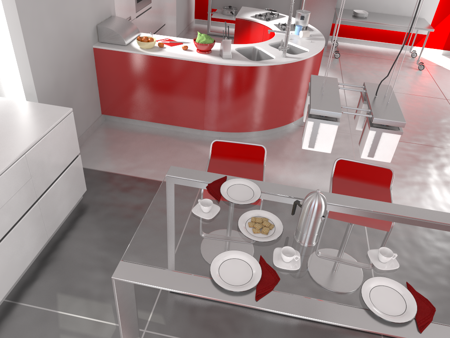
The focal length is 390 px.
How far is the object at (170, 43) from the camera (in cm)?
425.3
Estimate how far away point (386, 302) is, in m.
1.544
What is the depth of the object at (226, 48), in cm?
397.2
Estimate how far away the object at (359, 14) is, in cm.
663.8
